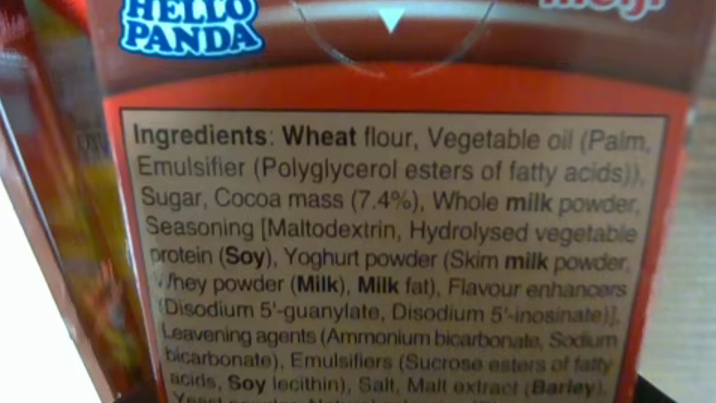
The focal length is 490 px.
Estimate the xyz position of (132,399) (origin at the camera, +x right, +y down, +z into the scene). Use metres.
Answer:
(-0.029, 0.026, 0.066)

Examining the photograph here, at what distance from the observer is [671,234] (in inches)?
6.20

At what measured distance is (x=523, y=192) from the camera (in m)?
0.051

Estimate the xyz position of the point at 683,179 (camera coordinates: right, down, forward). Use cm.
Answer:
(10.5, -0.7, 15.0)

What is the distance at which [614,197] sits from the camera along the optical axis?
50mm

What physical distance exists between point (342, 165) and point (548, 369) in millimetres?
34

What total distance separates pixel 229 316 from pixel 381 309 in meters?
0.018

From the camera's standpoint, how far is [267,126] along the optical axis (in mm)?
51

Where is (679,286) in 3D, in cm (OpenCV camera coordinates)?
(11.3, 3.0, 16.5)

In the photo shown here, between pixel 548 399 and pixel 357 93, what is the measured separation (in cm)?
4.2

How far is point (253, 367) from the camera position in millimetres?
59

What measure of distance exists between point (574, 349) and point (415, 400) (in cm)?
2.0

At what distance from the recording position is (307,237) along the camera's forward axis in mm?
54

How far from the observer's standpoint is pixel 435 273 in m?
0.054

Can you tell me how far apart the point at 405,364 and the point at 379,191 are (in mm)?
21

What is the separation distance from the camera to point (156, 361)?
60 millimetres

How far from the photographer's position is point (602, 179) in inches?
1.96
